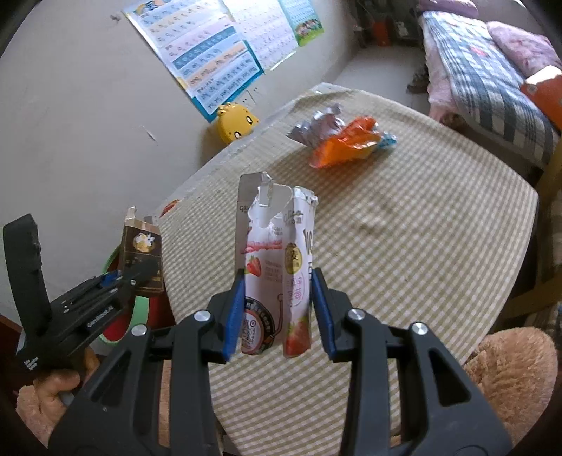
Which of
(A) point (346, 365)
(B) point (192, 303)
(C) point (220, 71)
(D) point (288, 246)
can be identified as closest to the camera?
(D) point (288, 246)

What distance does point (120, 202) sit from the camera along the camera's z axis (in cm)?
53.7

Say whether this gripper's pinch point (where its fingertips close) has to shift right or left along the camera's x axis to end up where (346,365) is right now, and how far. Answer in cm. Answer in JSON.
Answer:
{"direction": "right", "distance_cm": 6.6}

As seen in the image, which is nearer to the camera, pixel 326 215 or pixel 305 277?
pixel 305 277

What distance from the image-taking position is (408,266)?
0.20 metres

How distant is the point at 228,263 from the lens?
0.961ft

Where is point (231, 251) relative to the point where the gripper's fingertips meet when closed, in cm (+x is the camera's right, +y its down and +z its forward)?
(-7.0, 0.8, 17.4)

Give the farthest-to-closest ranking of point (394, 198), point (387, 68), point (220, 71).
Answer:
point (387, 68)
point (220, 71)
point (394, 198)

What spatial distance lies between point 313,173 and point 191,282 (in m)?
0.25

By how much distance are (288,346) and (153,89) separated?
0.74 m

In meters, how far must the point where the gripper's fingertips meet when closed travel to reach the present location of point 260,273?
0.02

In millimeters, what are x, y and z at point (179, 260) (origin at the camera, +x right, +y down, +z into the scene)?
(-170, 69, 335)

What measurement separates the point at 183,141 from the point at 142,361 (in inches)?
29.45

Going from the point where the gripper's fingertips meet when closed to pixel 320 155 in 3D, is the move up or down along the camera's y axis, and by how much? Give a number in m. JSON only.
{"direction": "up", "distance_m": 0.118}

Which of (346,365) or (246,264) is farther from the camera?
(346,365)

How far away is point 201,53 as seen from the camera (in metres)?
0.57

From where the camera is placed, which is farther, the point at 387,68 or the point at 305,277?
the point at 387,68

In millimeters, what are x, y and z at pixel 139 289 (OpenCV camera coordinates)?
(-132, 65, 165)

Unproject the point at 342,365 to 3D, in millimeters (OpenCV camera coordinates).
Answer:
(63, 146, 174)

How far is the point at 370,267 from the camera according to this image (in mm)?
217

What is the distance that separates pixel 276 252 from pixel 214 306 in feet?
0.14

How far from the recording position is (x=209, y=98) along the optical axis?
682 mm

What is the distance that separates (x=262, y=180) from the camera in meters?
0.13

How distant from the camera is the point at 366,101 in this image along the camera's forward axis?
1.171ft

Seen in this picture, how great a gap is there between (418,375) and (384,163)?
286 mm

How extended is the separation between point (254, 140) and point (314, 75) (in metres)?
1.06

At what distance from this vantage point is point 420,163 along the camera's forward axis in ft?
0.82
